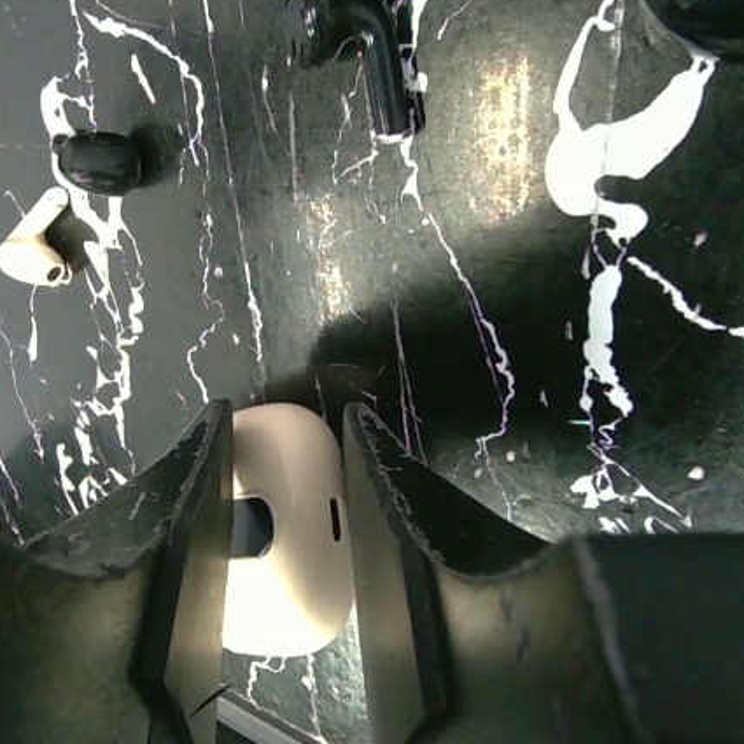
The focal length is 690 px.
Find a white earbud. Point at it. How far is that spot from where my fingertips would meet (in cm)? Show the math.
Where the fingertips would meet: pixel (291, 420), depth: about 14.9 cm
White earbud: pixel (25, 258), depth: about 18.9 cm
Forward = object depth - fingertip depth = 18.9 - 14.9 = 4.0 cm
Right of the fingertips: about -7.4 cm
Down from the fingertips: about -4.0 cm
Total distance = sqrt(forward^2 + right^2 + down^2) = sqrt(4.0^2 + (-7.4)^2 + (-4.0)^2) = 9.3 cm
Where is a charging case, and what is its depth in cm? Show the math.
Position in the image: (289, 596)
Opposite edges: (286, 655), (298, 406)
Size in pixels = sqrt((298 - 286)^2 + (655 - 406)^2) = 249 px
True size: about 5.2 cm
Depth = focal length * true size / size in pixels = 690 * 5.2 / 249 = 14.4 cm
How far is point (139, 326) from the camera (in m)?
0.188
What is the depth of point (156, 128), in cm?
15.5
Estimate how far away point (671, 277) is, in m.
0.103
